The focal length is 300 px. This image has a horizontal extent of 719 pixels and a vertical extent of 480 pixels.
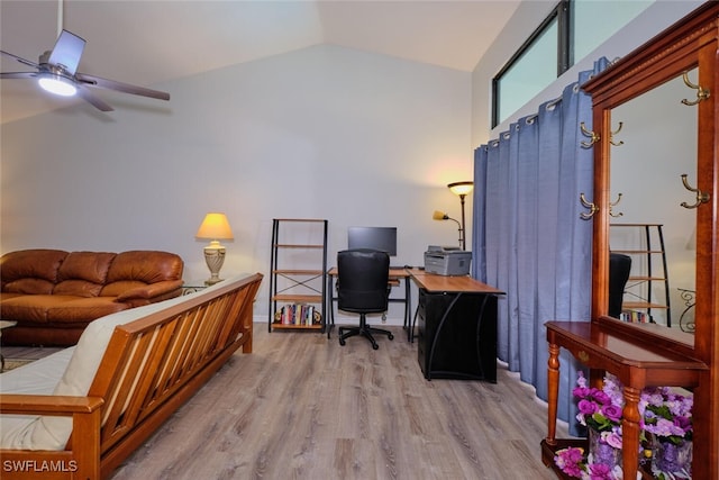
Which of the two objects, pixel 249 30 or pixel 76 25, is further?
pixel 249 30

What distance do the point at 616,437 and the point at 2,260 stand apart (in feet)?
18.7

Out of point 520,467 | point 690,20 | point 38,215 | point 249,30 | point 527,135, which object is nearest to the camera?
point 690,20

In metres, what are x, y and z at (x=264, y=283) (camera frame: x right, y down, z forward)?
(-1.26, 0.58, 4.05)

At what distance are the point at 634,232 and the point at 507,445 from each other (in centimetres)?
130

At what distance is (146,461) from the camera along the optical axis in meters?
1.54

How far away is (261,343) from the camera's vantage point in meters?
3.28

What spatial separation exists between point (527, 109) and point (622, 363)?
231 centimetres

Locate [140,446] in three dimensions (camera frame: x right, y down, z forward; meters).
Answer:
(-1.18, 1.12, 1.65)

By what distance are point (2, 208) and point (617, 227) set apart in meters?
6.55

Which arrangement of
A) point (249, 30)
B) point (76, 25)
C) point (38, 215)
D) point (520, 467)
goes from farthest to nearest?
point (38, 215) → point (249, 30) → point (76, 25) → point (520, 467)

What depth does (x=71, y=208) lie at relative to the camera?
4066 mm

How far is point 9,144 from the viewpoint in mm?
4047

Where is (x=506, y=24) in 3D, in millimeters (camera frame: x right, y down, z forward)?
(1452, -2137, 3021)

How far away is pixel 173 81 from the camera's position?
13.3ft

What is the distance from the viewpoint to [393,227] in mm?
3895

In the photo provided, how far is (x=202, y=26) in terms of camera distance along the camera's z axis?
10.4 feet

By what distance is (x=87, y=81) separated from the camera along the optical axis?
2172 mm

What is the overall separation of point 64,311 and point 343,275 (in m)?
2.65

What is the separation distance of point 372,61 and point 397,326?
349 centimetres

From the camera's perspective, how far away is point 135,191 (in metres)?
4.07

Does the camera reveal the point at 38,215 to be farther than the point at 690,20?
Yes

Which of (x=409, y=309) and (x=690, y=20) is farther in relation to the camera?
(x=409, y=309)
